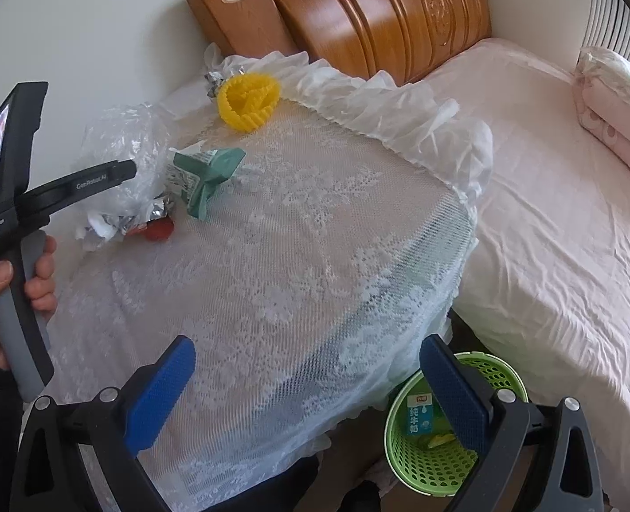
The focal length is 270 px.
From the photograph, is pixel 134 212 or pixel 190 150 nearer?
pixel 134 212

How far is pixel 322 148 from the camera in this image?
0.25 metres

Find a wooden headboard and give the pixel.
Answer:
(374, 18)

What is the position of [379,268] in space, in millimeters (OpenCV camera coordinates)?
(46, 9, 191)

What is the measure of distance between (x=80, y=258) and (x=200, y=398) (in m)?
0.29

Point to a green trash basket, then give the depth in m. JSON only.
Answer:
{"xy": [432, 457], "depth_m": 0.453}

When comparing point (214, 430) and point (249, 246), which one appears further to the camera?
point (249, 246)

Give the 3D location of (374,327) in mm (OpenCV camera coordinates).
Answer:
(43, 51, 188)

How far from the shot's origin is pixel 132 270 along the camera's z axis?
24.6 centimetres

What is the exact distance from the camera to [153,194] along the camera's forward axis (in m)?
0.23

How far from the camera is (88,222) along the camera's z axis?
198mm

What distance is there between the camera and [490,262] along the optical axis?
47.2 cm

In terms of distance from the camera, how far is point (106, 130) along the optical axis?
176 millimetres

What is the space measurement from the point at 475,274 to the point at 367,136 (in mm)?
391

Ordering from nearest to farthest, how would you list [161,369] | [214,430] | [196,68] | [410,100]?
[161,369] → [214,430] → [410,100] → [196,68]

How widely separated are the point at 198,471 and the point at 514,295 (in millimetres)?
581

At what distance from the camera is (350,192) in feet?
0.73

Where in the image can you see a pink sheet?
[573,213]

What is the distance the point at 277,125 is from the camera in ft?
0.94

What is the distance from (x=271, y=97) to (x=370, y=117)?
0.387 ft
